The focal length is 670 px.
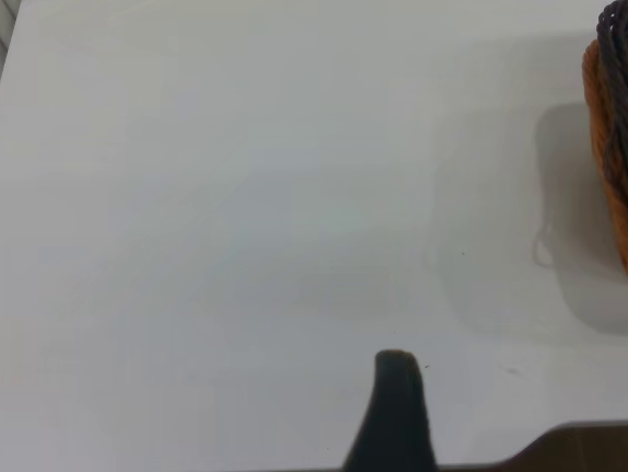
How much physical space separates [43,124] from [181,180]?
14.1 cm

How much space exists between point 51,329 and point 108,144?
16.9cm

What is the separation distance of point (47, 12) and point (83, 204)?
0.757 feet

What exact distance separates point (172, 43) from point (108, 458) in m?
0.376

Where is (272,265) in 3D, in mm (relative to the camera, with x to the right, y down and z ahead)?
(-32, 23, 521)

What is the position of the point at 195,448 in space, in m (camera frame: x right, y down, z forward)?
(-0.080, 0.144, 0.458)

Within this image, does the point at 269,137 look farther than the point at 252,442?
Yes

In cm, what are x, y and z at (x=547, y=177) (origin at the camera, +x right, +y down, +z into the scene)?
(19.0, -4.7, 54.4)

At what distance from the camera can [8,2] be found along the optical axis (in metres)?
0.741

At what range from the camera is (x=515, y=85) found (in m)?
0.592

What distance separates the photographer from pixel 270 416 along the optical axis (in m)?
0.465

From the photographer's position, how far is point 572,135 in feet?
1.847

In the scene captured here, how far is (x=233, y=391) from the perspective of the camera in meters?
0.475

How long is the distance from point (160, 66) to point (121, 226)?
16.9cm

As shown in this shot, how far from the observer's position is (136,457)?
0.458 meters

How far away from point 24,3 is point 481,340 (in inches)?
21.33

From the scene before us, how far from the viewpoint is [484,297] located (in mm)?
497

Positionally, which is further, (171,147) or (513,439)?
(171,147)

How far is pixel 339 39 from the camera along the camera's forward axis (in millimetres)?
629

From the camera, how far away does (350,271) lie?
51.4cm

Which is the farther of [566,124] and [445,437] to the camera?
[566,124]
